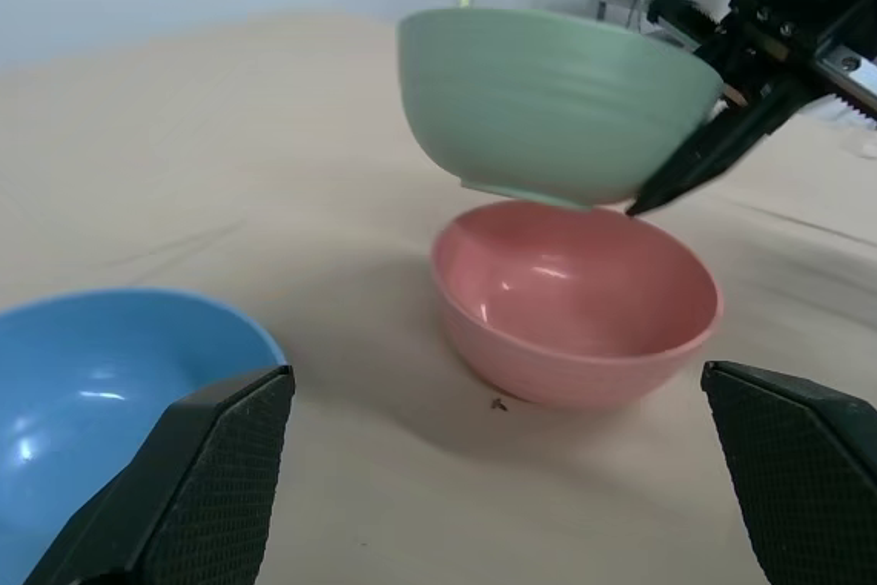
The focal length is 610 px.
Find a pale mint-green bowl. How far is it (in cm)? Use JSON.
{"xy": [544, 106], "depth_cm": 20.1}
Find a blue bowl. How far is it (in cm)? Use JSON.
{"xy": [63, 381], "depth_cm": 24.4}
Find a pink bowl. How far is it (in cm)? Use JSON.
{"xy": [575, 309], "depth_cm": 31.7}
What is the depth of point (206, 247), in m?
0.375
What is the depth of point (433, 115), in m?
0.224
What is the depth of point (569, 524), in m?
0.233
